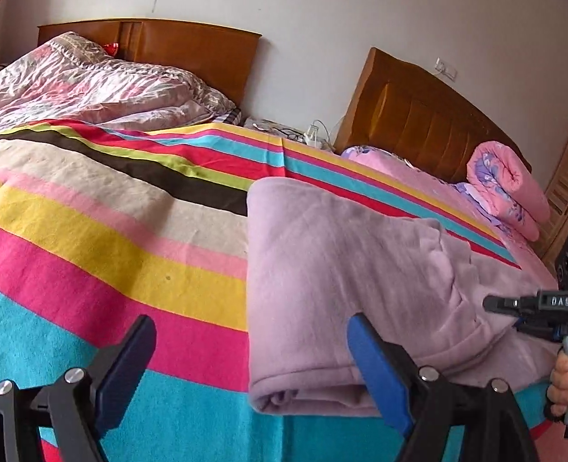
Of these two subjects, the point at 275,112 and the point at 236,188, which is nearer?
the point at 236,188

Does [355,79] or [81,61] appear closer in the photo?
[81,61]

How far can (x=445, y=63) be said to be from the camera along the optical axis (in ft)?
4.336

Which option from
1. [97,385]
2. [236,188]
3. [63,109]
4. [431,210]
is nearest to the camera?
[97,385]

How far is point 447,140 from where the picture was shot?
57.86 inches

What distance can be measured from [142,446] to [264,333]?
8.8 cm

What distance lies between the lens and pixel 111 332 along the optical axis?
129mm

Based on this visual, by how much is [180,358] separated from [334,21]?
1681mm

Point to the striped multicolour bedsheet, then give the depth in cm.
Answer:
(73, 263), 14.1 cm

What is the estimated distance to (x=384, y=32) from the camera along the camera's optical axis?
1.246 metres

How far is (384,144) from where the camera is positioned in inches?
58.45

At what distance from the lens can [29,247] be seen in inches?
5.09

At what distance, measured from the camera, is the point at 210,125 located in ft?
1.608

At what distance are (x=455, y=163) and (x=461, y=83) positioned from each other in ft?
1.853

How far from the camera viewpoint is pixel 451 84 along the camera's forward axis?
4.599 ft

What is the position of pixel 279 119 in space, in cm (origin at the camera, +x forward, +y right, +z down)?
(155.3, -1.4, -65.2)

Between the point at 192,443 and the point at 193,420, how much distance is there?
13mm

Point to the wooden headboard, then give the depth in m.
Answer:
(426, 123), 1.425 m

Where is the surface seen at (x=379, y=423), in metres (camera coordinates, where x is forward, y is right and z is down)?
(0.145, 0.067, 0.124)
